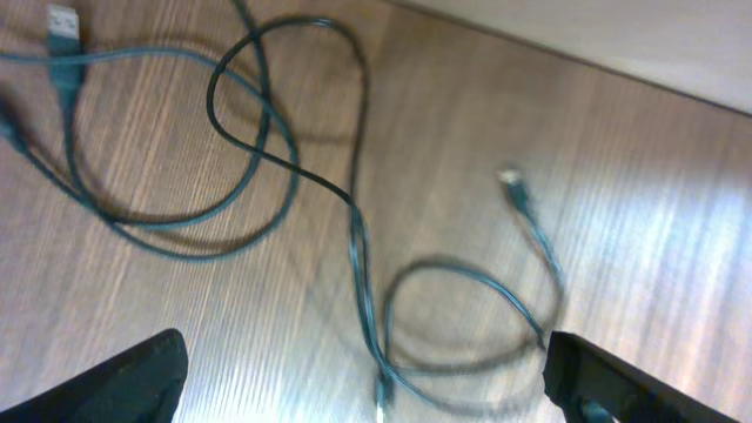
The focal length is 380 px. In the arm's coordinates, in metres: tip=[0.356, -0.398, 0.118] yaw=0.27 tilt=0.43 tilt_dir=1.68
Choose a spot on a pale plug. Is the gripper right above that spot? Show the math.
Pale plug: at (65, 24)
Going straight down, the gripper lands at: (357, 269)
Error right in the picture ~ -0.160 m
Error up in the picture ~ 0.135 m
Picture right, in the arm's axes = (cos(yaw), sin(yaw)) = (cos(0.27), sin(0.27)) = (0.964, 0.267)
Picture up, in the arm's axes = (-sin(yaw), cos(yaw)) = (-0.267, 0.964)
Move = error right * picture right + error up * picture up = -0.160 * (0.964, 0.267) + 0.135 * (-0.267, 0.964) = (-0.190, 0.087) m
Goal = tip + move = (0.356, -0.398) + (-0.190, 0.087) = (0.166, -0.311) m
Length of the move = sqrt((-0.190)**2 + 0.087**2) = 0.209 m
Lined up (within 0.02 m)? 0.209 >= 0.02, so no
